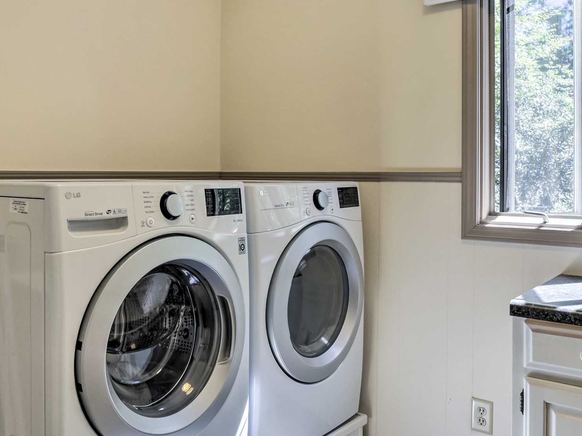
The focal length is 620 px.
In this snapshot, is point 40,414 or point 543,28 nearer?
point 40,414

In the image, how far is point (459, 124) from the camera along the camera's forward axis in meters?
2.36

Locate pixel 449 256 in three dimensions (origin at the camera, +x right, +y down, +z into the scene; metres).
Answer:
(0.59, 0.13, 2.41)

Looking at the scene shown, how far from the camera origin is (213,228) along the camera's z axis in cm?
178

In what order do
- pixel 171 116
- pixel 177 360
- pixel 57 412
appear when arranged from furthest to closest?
pixel 171 116 > pixel 177 360 > pixel 57 412

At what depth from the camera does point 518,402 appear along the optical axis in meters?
1.80

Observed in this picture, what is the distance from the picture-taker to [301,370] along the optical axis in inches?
87.3

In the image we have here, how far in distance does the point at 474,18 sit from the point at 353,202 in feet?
2.73

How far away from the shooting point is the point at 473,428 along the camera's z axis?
241 centimetres

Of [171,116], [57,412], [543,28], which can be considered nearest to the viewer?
[57,412]

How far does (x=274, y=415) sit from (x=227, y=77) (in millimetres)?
1719

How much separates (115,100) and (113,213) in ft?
4.12

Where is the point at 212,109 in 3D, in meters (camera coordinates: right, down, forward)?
(-0.41, -0.57, 3.10)

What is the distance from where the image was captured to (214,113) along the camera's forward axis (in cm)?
311

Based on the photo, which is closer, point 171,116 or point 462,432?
point 462,432

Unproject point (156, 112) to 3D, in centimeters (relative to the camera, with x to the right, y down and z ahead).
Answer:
(-64, -50, 280)

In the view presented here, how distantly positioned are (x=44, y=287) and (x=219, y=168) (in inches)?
70.8

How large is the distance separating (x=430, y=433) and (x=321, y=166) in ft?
3.83

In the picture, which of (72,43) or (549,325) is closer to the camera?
(549,325)

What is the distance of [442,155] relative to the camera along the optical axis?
241 cm

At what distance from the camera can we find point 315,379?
228 cm

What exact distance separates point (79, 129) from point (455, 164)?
151 centimetres

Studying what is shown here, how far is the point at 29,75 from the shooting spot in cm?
228
